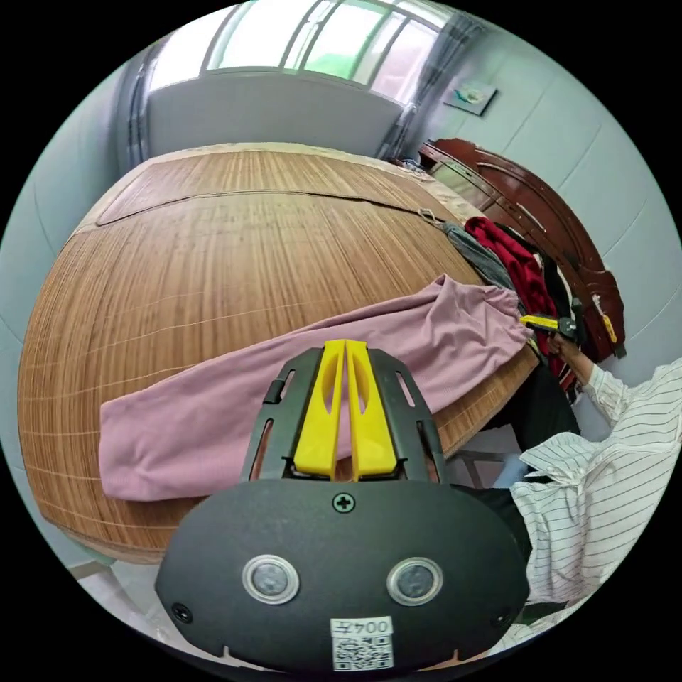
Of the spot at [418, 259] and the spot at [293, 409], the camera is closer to the spot at [293, 409].
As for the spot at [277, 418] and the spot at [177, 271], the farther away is the spot at [177, 271].
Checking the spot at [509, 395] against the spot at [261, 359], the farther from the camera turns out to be the spot at [509, 395].
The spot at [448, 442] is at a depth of 303 millimeters.
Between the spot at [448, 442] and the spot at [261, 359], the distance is 339 millimeters.
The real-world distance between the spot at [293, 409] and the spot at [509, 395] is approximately 575 millimeters.
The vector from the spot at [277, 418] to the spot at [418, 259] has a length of 627 millimeters.
